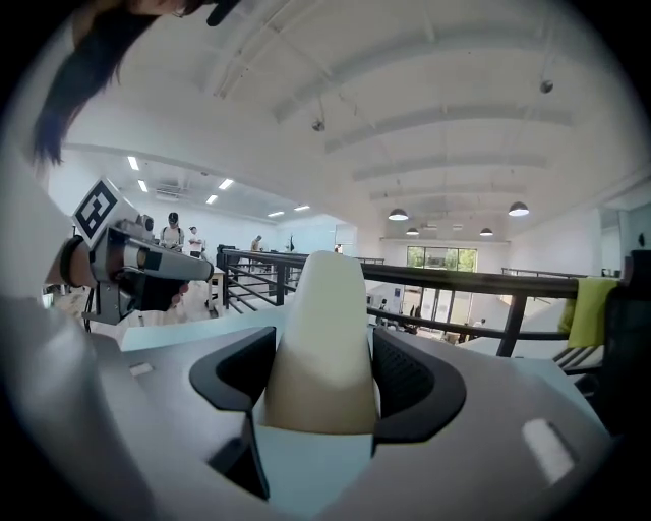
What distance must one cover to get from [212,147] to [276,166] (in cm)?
123.1

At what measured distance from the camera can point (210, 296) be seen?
6.665 feet

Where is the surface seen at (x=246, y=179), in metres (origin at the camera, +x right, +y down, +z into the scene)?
(-1.345, -1.267, 2.285)

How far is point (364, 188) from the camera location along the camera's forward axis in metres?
5.12

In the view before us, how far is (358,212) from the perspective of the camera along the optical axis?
5262 mm

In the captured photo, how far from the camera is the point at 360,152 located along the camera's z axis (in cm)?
343.1

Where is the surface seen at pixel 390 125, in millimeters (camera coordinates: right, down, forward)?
(1295, -2593, 2414)

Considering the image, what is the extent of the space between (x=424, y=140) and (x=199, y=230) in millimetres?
7910

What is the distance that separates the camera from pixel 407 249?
617.2 centimetres

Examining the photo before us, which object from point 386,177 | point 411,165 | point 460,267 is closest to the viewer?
point 411,165

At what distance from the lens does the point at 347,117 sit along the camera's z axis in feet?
7.89

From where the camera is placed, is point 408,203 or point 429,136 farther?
point 408,203

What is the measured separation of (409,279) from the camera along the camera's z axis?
1.959 ft

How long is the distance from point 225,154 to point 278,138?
1.14m

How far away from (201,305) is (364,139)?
4689mm

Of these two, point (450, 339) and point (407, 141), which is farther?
point (450, 339)

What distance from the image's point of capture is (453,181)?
138.01 inches

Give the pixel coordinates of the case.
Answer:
(322, 336)
